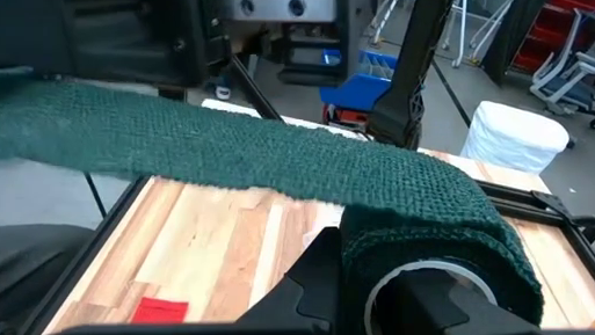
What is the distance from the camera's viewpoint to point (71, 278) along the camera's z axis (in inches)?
16.16

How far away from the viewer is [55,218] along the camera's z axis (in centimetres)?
152.5

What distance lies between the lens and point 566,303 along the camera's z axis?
1.666 feet

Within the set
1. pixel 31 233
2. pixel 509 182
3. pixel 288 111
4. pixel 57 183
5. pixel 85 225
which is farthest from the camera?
pixel 288 111

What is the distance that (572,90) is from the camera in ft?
9.777

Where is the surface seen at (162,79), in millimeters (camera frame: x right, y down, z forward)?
(-49, -32, 143)

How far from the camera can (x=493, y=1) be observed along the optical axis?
429.7 centimetres

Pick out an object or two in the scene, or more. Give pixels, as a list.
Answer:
- white core (486, 285)
- loose strip (149, 133)

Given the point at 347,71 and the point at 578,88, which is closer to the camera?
the point at 347,71

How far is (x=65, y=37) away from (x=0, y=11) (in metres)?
0.016

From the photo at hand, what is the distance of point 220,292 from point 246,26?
34.7cm

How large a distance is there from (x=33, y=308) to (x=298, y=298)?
738 millimetres

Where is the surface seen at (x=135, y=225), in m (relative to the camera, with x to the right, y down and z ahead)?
(-0.205, 0.074, 0.486)

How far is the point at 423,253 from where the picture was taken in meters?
0.081

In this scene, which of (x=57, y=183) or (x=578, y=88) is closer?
(x=57, y=183)

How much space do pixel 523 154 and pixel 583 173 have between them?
1617 mm

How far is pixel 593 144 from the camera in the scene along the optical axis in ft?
10.715

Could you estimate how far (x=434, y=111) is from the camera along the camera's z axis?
311.3cm
